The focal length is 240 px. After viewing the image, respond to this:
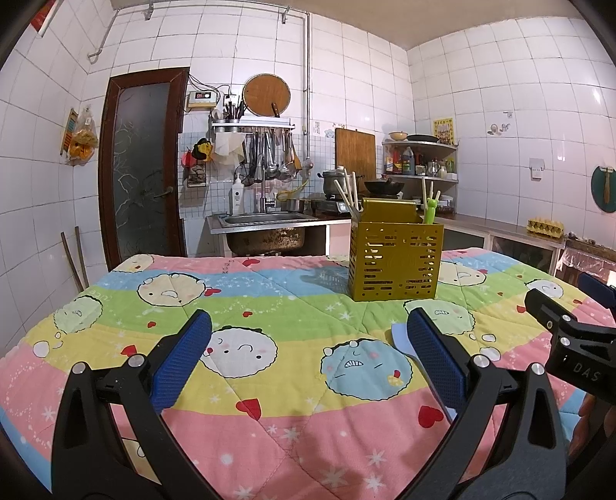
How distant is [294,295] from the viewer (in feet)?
1.278

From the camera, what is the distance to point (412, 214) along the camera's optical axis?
42.0 cm

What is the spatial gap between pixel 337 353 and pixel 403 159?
218.7cm

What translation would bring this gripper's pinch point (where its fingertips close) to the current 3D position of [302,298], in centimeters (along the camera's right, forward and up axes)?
(-0.9, 24.9, -5.2)

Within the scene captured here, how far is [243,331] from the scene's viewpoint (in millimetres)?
284

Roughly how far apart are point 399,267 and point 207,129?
157.4 centimetres

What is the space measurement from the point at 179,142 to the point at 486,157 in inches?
96.67

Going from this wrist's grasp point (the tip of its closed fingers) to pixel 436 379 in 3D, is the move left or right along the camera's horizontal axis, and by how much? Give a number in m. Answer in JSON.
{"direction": "right", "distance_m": 0.050}

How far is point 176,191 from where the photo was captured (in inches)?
55.85

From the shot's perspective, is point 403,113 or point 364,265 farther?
point 403,113

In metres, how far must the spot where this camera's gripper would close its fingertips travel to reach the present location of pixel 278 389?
0.121

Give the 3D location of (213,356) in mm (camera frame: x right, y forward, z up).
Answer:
(-106, 232, -126)

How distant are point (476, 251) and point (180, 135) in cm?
174.1

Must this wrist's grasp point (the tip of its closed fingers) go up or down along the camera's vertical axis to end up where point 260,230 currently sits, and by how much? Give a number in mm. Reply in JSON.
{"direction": "up", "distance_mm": 109}

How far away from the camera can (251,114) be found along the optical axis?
148.9 cm

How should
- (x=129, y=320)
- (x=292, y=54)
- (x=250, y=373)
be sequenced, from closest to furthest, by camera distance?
(x=250, y=373) → (x=129, y=320) → (x=292, y=54)

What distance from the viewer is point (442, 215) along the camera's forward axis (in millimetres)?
1671

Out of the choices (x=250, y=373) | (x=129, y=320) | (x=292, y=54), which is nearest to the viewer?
(x=250, y=373)

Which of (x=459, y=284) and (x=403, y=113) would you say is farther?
(x=403, y=113)

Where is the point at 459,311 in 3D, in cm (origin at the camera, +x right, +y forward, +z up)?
(24.1, 31.1, -10.5)

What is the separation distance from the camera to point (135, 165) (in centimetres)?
125.8

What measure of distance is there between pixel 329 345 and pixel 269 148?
5.053 ft

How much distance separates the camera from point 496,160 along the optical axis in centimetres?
147.4

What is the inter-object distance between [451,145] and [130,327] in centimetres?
246.2

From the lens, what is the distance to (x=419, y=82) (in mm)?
1988

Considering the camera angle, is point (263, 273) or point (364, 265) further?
point (263, 273)

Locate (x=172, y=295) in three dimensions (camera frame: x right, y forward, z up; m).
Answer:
(-0.235, 0.361, -0.089)
